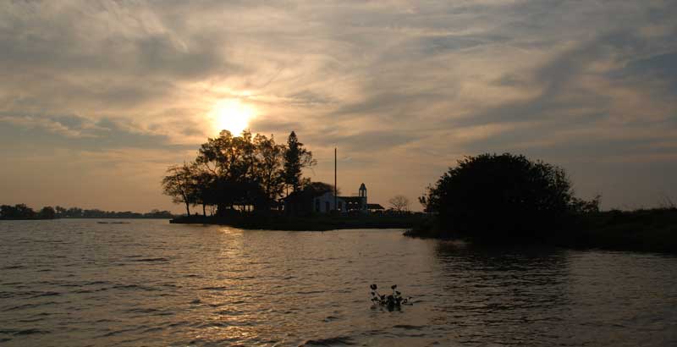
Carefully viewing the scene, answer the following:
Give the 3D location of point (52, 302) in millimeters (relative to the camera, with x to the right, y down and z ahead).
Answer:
(-9707, 4386, 17672)

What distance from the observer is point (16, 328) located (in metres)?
13.8

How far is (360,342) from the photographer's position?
1208 centimetres

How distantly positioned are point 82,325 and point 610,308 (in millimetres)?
15298

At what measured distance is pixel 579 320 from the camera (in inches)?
561

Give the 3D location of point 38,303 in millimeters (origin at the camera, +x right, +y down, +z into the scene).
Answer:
(-10097, 4372, 17500)

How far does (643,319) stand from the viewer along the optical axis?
1411 cm

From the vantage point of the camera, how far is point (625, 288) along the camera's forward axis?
1956 cm

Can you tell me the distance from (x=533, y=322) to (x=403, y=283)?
832 centimetres

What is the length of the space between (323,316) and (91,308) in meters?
7.58

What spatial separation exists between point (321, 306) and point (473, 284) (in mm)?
7831

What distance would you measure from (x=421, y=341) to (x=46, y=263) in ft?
89.3

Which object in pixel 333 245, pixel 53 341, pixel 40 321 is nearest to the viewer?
pixel 53 341

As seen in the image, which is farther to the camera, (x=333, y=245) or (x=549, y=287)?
(x=333, y=245)

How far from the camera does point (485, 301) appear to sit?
17.5m

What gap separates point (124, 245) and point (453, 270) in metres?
34.1

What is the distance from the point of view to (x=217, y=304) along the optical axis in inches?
686

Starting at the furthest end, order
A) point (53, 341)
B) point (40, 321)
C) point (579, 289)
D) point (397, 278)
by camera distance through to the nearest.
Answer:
1. point (397, 278)
2. point (579, 289)
3. point (40, 321)
4. point (53, 341)

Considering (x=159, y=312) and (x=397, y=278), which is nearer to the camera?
(x=159, y=312)

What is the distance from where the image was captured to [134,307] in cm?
1672

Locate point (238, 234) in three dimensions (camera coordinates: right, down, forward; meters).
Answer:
(-14.71, 8.87, 76.25)

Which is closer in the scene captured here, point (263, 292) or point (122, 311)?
point (122, 311)

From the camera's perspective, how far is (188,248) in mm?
45531
